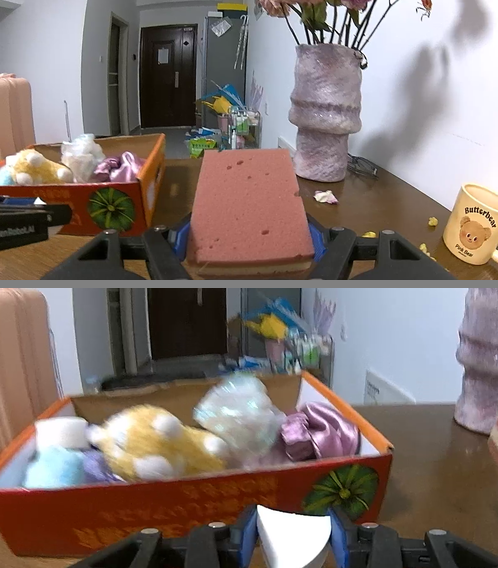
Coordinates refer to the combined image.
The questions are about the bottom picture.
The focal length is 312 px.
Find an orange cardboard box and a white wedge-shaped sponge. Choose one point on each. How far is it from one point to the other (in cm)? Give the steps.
Orange cardboard box: pixel (172, 511), depth ≈ 18.8 cm
White wedge-shaped sponge: pixel (293, 547), depth ≈ 12.1 cm
Gap across the image ≈ 7.9 cm
Depth gap = 18.8 - 12.1 = 6.7 cm
Distance = √(gap across the image² + depth gap²) = √(7.9² + 6.7²) = 10.4 cm
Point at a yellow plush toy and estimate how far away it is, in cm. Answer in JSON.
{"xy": [159, 446], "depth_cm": 17.9}
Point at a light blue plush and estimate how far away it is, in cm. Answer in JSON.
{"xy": [53, 473], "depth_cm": 18.4}
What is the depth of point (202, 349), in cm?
446.5
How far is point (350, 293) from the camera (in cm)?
154.1
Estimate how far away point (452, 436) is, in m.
0.41
